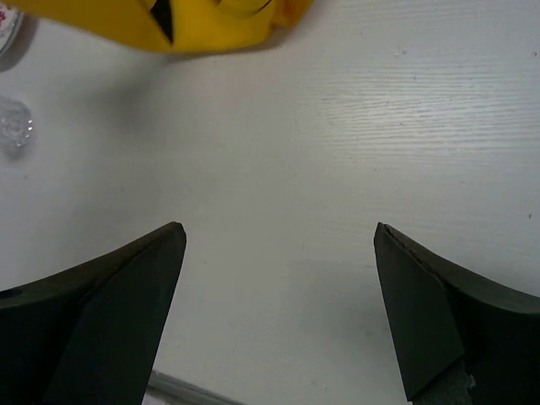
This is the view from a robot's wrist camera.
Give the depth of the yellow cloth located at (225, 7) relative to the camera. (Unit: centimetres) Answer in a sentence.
Its depth is about 30.0 centimetres.

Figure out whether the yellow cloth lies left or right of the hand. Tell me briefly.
The yellow cloth? left.

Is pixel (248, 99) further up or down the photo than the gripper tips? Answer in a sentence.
In the photo, pixel (248, 99) appears further up.

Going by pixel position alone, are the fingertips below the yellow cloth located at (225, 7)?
Yes.

